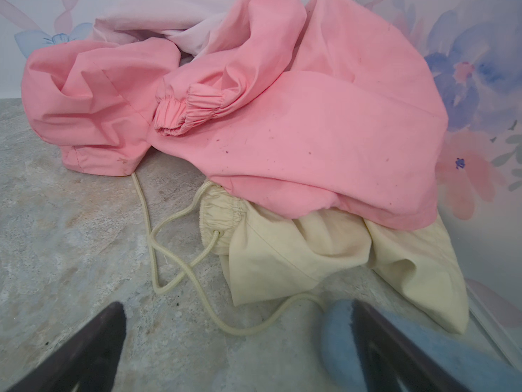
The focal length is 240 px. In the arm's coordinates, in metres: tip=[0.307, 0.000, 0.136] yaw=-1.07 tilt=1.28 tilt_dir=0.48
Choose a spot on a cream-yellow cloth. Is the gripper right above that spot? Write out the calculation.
Cream-yellow cloth: pixel (321, 258)
Spot straight below the gripper: (230, 379)
Gap right in the image ≈ 0.068 m
Gap up in the image ≈ 0.059 m
Image right, in the arm's axes = (cos(yaw), sin(yaw)) = (cos(-1.07), sin(-1.07)) = (0.480, -0.877)
Image up, in the arm's axes = (-sin(yaw), cos(yaw)) = (0.877, 0.480)
Move = gap right * image right + gap up * image up = 0.068 * (0.480, -0.877) + 0.059 * (0.877, 0.480) = (0.084, -0.031) m
Goal = tip + move = (0.307, 0.000) + (0.084, -0.031) = (0.391, -0.031) m
Distance to move = sqrt(0.084^2 + (-0.031)^2) = 0.090 m
Lined up (within 0.02 m)? 0.090 >= 0.02, so no
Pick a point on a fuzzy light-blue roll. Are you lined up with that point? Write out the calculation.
Fuzzy light-blue roll: pixel (340, 338)
Spot straight below the gripper: (230, 379)
Gap right in the image ≈ 0.082 m
Gap up in the image ≈ 0.018 m
Image right, in the arm's axes = (cos(yaw), sin(yaw)) = (cos(-1.07), sin(-1.07)) = (0.480, -0.877)
Image up, in the arm's axes = (-sin(yaw), cos(yaw)) = (0.877, 0.480)
Move = gap right * image right + gap up * image up = 0.082 * (0.480, -0.877) + 0.018 * (0.877, 0.480) = (0.055, -0.063) m
Goal = tip + move = (0.307, 0.000) + (0.055, -0.063) = (0.362, -0.063) m
Distance to move = sqrt(0.055^2 + (-0.063)^2) = 0.084 m
Lined up (within 0.02 m)? 0.084 >= 0.02, so no
